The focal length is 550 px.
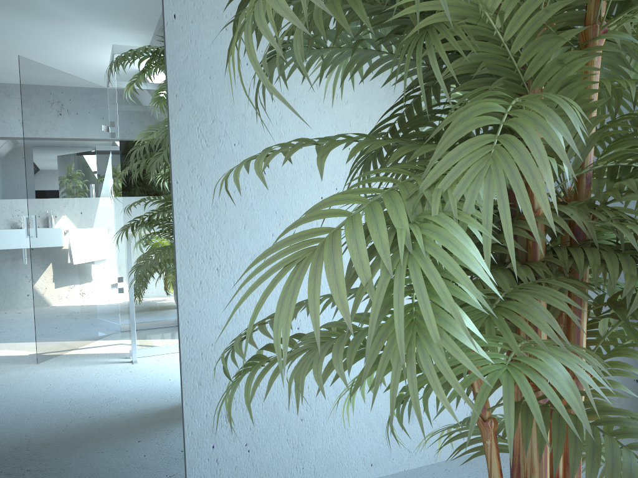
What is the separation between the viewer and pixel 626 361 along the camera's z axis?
2436 millimetres

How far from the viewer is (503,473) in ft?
6.39

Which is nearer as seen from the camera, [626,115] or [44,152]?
[626,115]

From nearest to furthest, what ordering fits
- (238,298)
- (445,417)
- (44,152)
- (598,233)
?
(598,233)
(44,152)
(238,298)
(445,417)

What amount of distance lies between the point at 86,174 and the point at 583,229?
1.32 m

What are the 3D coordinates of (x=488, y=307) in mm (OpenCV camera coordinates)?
(142, 57, 461)

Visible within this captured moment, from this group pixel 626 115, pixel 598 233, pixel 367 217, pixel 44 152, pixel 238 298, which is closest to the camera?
pixel 367 217

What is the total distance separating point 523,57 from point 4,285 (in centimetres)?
141

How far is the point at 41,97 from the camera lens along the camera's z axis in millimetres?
1519

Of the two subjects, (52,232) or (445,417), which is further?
(445,417)

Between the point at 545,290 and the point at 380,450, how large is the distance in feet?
4.85

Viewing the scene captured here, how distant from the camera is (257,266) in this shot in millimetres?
1758

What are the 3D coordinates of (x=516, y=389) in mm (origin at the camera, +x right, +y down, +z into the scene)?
(318, 243, 892)

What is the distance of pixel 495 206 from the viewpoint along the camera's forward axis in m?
0.94

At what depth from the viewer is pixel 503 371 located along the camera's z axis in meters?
0.56

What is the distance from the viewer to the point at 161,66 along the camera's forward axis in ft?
5.38

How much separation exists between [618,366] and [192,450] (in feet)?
4.17

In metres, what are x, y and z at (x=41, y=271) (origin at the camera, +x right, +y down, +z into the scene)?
(-0.77, 0.09, 1.53)

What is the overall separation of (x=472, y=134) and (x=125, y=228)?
3.32 feet

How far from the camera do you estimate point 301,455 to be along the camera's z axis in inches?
72.3

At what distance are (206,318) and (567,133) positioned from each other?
134cm

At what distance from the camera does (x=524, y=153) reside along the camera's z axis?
0.54 metres

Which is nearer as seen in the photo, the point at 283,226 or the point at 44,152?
the point at 44,152
